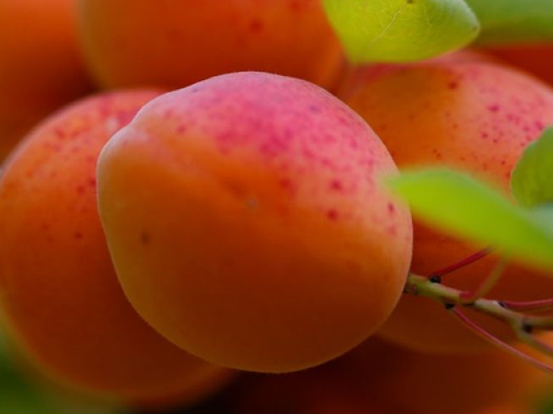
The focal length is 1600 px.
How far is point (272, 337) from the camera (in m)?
0.230
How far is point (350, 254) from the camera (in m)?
0.226
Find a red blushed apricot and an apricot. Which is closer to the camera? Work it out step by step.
Red blushed apricot: pixel (77, 268), depth ≈ 25.4 cm
Apricot: pixel (253, 222), depth ≈ 22.6 cm
Depths: 22.6 < 25.4
Closer to the camera: apricot
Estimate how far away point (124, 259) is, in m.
0.234
